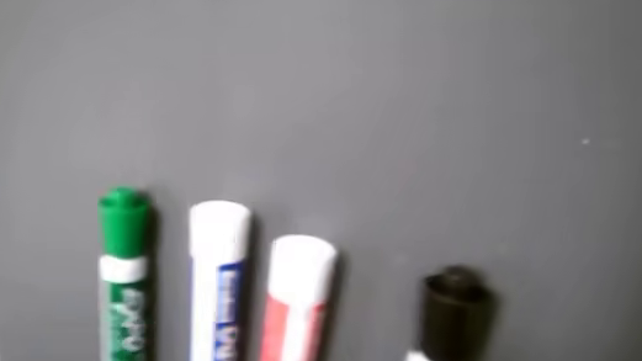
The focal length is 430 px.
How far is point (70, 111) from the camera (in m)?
0.190
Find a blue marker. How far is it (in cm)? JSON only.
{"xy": [218, 222], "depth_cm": 14.8}
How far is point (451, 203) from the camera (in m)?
0.123
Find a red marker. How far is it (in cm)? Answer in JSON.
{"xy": [303, 259], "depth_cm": 13.4}
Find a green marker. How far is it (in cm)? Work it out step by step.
Location: (122, 207)
Edge pixels: (100, 308), (146, 308)
Size in the image = 146 - 100 = 46 px
Real size ≈ 2.0 cm
Distance from the camera = focal length * real size / size in the image = 430 * 2.0 / 46 = 18.7 cm
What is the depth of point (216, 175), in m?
0.161
